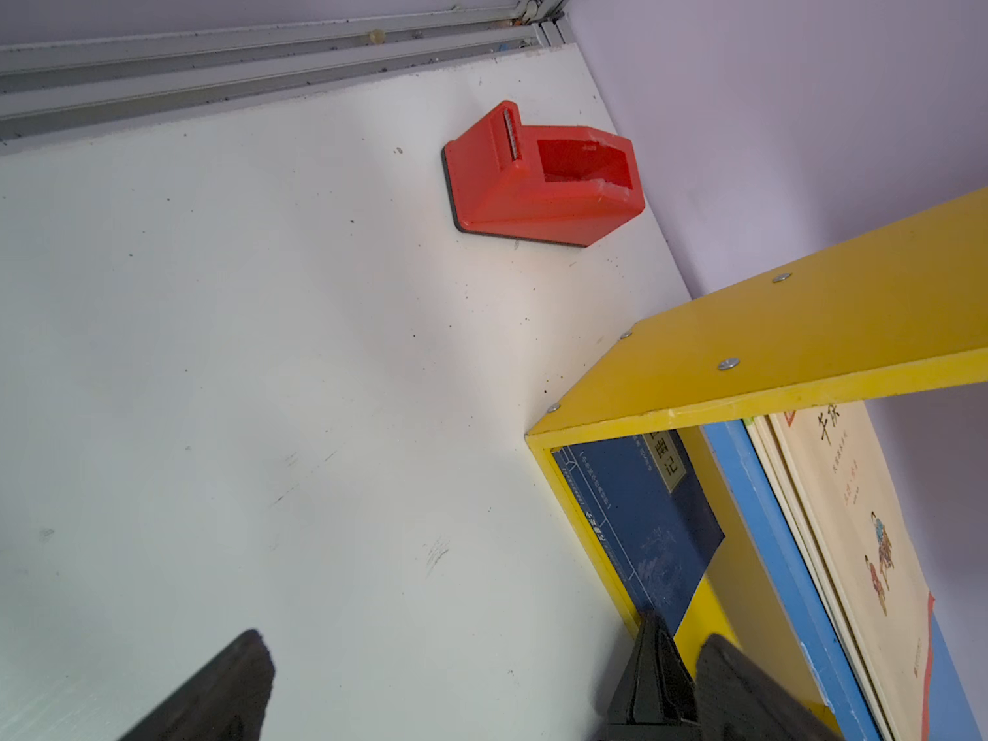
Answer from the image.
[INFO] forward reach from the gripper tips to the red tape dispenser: 26.8 cm
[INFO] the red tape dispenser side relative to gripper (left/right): right
